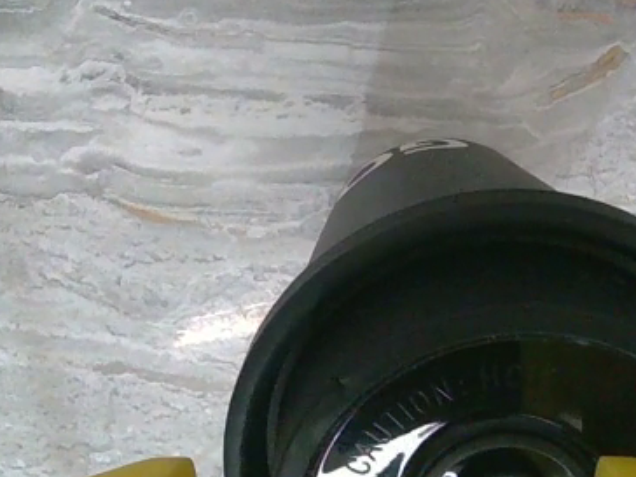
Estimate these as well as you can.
the spot at x=474, y=144 compared to the spot at x=334, y=357, nearer	The spot at x=334, y=357.
the spot at x=301, y=2 compared to the black lid @ x=516, y=395, nearer	The black lid @ x=516, y=395.
the spot at x=310, y=413 compared to the spot at x=27, y=89, nearer	The spot at x=310, y=413.
depth to the spot at x=233, y=308	0.225 m.
measured distance the spot at x=27, y=89 to the black lid @ x=516, y=395	0.172 m.
straight-line distance the spot at x=310, y=413 to the spot at x=301, y=2	0.134 m.
Euclidean the spot at x=474, y=144–the spot at x=334, y=357	0.122 m.
